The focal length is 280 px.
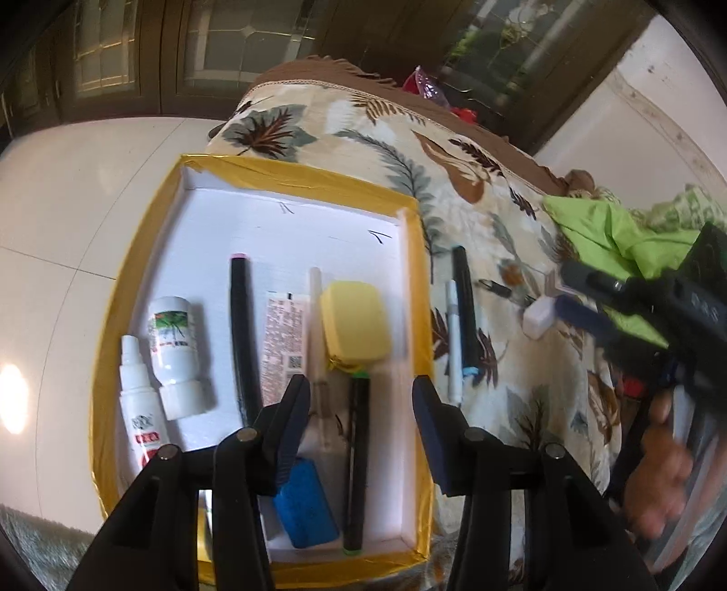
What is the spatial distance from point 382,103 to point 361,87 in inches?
2.74

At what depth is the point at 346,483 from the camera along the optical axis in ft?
0.570

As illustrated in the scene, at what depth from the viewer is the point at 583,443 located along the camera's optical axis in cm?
27.0

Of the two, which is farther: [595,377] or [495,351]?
[595,377]

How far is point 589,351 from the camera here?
1.186ft

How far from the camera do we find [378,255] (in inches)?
10.18

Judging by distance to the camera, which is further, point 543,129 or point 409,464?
point 543,129

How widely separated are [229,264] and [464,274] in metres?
0.226

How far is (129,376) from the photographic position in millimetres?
131

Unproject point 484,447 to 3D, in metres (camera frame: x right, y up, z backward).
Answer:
(0.036, -0.041, -0.070)

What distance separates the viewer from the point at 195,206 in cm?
20.9

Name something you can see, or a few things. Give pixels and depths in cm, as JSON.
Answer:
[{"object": "pens", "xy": [466, 313], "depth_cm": 25.9}, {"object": "tray", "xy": [420, 291], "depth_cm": 22.2}]

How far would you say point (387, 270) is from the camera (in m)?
0.256

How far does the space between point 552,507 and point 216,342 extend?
0.207m

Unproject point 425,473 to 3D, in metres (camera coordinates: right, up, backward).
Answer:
(0.045, -0.118, -0.169)

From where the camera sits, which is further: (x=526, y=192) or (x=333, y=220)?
(x=526, y=192)

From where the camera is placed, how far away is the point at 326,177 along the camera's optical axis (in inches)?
8.95

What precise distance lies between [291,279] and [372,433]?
0.137 m
